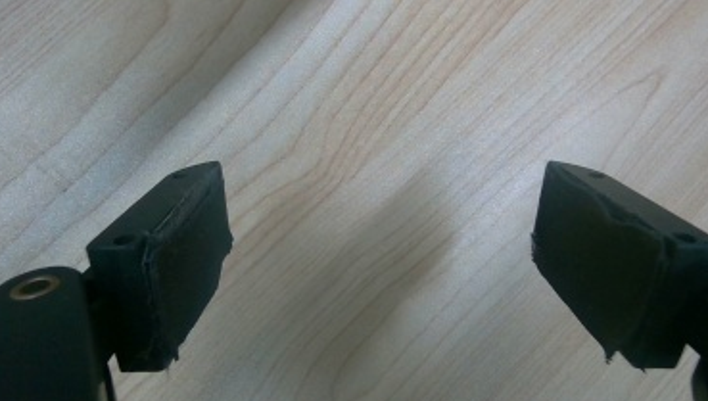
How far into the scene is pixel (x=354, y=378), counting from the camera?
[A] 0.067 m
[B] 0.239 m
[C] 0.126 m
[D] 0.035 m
C
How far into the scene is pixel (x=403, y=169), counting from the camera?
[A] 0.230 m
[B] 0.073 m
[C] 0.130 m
C
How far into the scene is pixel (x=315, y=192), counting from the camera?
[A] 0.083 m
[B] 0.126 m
B
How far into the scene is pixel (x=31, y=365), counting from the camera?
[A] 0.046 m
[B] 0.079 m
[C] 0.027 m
A
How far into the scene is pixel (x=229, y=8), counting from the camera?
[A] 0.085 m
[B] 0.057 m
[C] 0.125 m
C
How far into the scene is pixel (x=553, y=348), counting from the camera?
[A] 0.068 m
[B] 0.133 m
B
